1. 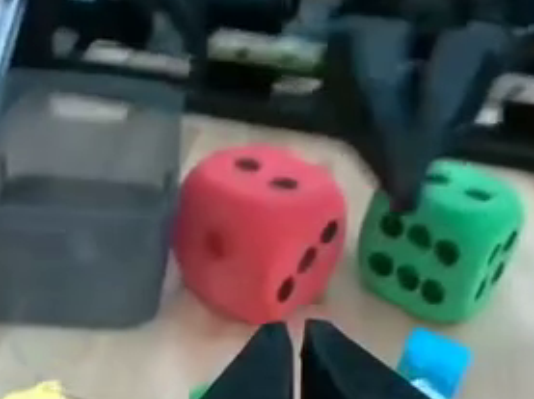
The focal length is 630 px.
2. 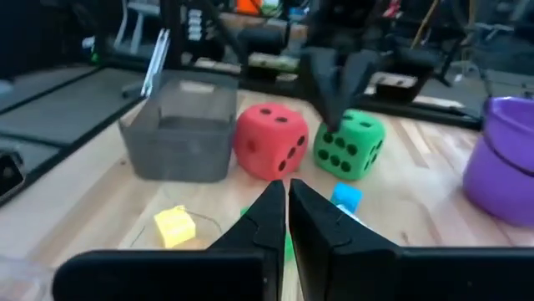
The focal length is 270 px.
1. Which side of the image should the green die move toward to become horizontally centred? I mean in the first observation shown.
left
